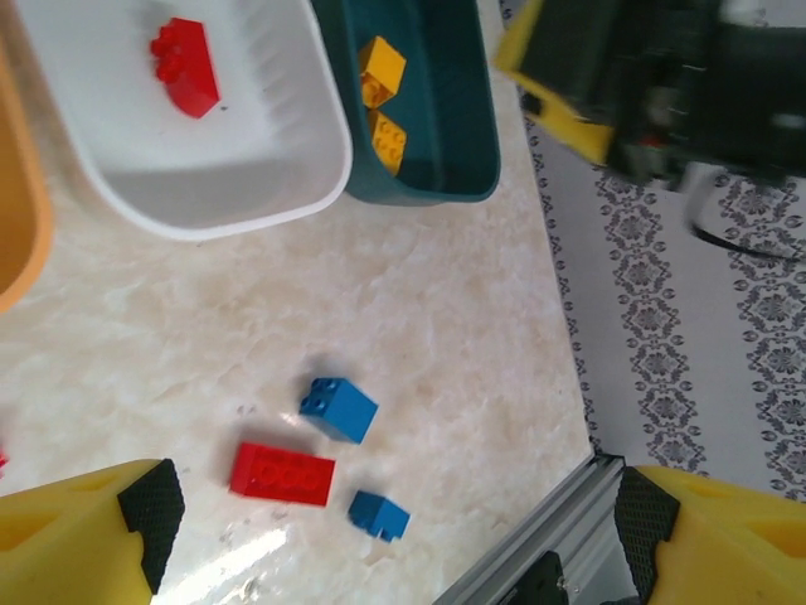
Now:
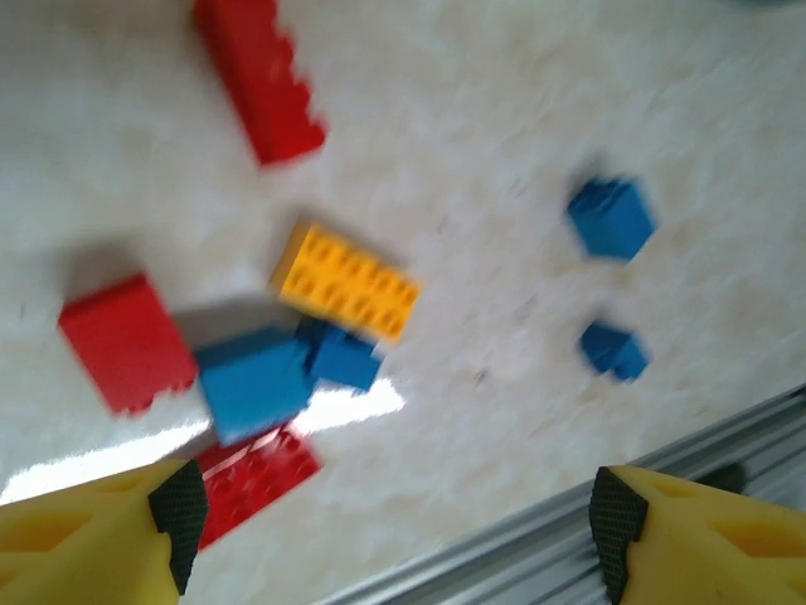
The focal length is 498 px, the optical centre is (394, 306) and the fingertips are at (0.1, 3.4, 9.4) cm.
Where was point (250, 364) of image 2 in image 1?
out of view
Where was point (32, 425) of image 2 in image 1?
out of view
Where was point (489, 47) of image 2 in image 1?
[185, 311]
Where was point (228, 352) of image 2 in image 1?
out of view
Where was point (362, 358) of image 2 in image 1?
out of view
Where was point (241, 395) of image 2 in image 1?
out of view
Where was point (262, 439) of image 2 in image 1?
out of view
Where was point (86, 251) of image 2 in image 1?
out of view
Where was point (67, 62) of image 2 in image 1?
out of view
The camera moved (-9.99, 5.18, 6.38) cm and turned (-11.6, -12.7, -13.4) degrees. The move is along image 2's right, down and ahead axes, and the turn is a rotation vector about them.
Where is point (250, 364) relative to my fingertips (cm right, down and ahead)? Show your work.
Same point in image 1: out of view, so can't triangulate
Depth by eye ≈ 19.3 cm
Right of the camera = (x - centre x) × depth / focal length = (250 - 394) × 19.3 / 498 = -5.6 cm
Down from the camera = (y - centre y) × depth / focal length = (364 - 306) × 19.3 / 498 = 2.2 cm
From the fingertips = (right, down, depth) - fingertips = (-5.6, 2.2, 19.3) - (0.1, 3.4, 9.4) = (-5.7, -1.2, 9.9) cm
Between the fingers? no
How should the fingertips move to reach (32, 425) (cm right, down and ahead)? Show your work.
Same point in image 1: out of view, so can't triangulate
Depth by eye ≈ 18.7 cm
Right of the camera ≈ -13.8 cm
Down from the camera ≈ 4.5 cm
From the fingertips = (right, down, depth) - fingertips = (-13.8, 4.5, 18.7) - (0.1, 3.4, 9.4) = (-13.9, 1.1, 9.3) cm
Between the fingers? no
